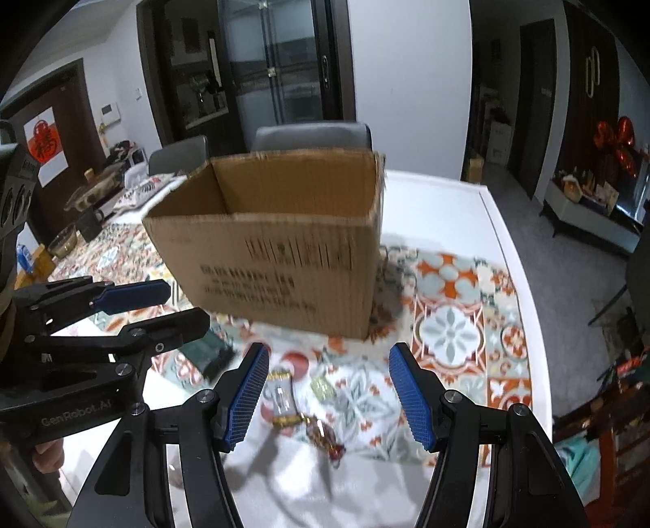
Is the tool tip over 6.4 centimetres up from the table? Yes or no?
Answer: yes
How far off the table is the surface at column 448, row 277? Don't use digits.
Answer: zero centimetres
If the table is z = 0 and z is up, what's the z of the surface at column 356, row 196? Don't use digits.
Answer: nine centimetres
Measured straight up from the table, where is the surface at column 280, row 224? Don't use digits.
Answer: fifteen centimetres
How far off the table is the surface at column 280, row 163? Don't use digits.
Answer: fourteen centimetres
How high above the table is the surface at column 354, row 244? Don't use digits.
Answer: fourteen centimetres
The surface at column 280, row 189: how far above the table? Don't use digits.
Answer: ten centimetres
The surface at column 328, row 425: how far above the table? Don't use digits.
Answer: zero centimetres
